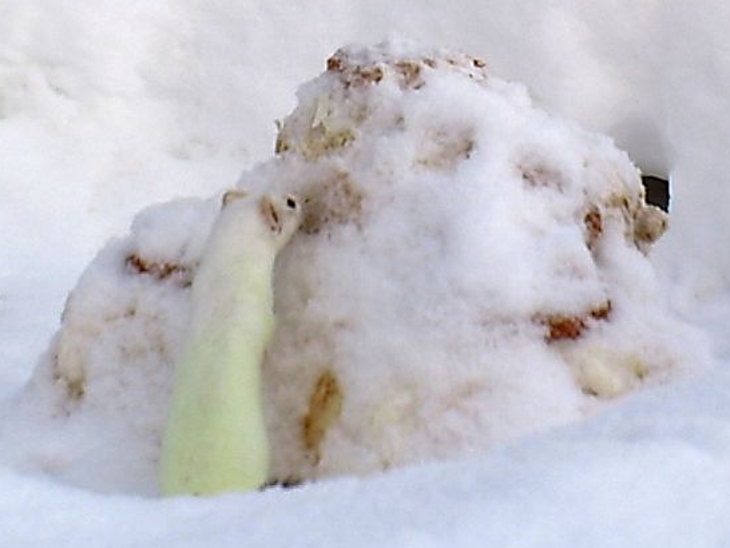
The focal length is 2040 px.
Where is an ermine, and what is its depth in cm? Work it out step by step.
Pixel: (227, 354)
Edge pixels: (203, 493), (254, 197)
Size in pixels = √((254 − 203)² + (493 − 197)²) = 300 px
True size ≈ 21.0 cm
Distance from the camera = focal length × true size ÷ size in pixels = 2040 × 21.0 ÷ 300 = 142.8 cm
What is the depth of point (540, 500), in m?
1.01
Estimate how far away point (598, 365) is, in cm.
147.5
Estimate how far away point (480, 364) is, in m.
1.44
